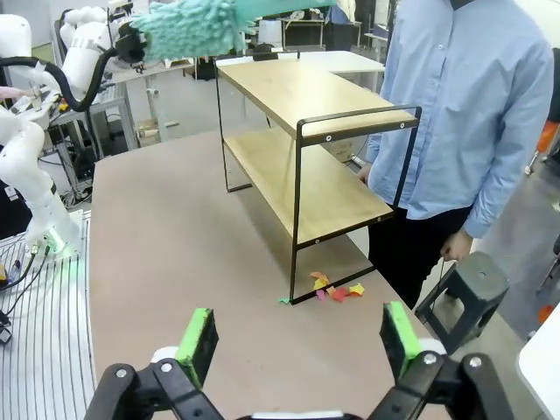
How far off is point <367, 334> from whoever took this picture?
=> 51.2 centimetres.
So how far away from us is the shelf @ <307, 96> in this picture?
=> 46.6 centimetres.
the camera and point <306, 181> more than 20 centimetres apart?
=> Yes.
